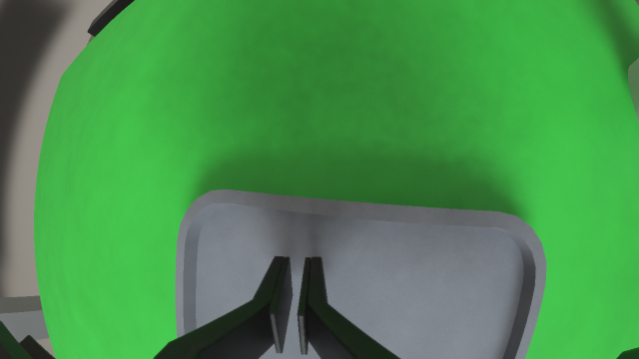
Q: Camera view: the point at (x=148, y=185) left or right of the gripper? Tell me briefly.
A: In the photo, the point at (x=148, y=185) is found to the left of the gripper.
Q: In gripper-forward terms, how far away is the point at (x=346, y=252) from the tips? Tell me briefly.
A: The along-axis distance from the fingertips to the point at (x=346, y=252) works out to 0.8 cm.
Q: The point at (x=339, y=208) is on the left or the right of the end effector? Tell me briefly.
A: The point at (x=339, y=208) is positioned to the gripper's right.
